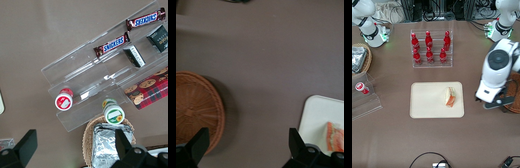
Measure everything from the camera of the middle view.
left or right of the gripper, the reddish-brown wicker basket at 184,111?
left
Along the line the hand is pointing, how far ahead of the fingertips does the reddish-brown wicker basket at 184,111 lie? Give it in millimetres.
313
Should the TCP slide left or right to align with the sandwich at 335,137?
right
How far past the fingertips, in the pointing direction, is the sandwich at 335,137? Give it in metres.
0.186
